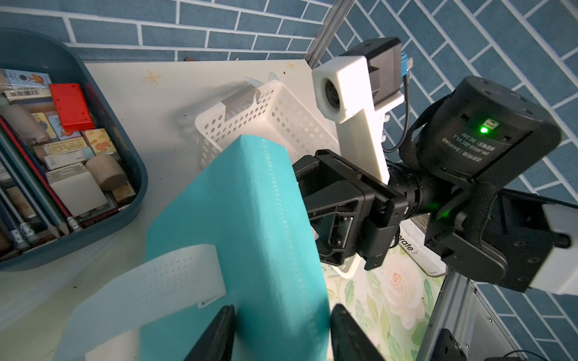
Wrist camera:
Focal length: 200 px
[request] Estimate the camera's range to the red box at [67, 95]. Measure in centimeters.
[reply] Around 25.5 cm
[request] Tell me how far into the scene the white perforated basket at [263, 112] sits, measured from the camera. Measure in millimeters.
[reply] Around 430 mm
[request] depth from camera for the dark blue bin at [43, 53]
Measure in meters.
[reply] Around 0.250 m
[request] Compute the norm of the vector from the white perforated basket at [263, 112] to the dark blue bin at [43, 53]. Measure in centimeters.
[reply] Around 31.2 cm
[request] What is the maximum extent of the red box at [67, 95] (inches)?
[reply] Around 2.4 in
